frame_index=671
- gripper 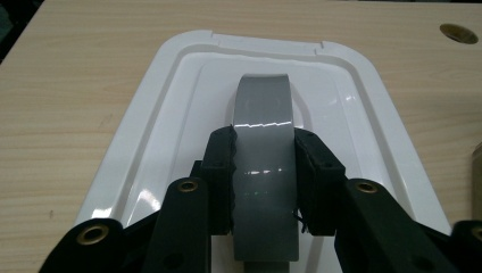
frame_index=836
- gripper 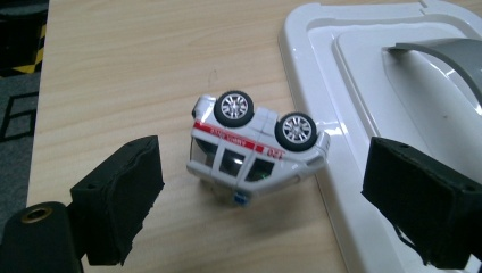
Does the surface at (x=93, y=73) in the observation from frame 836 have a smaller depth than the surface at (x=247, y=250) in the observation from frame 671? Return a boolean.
false

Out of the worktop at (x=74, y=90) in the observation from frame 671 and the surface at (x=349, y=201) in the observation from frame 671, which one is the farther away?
the worktop at (x=74, y=90) in the observation from frame 671

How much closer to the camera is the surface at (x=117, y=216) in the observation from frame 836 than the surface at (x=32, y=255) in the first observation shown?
8.6 cm

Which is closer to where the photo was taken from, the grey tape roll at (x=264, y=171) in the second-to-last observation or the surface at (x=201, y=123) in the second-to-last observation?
the grey tape roll at (x=264, y=171) in the second-to-last observation

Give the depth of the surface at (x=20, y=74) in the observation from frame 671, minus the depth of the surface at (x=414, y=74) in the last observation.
6.3 cm

